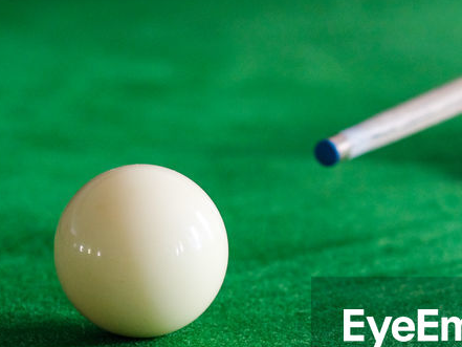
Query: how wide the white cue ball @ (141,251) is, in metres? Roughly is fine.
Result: roughly 0.05 metres
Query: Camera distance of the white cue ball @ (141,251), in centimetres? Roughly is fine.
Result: 56 centimetres.
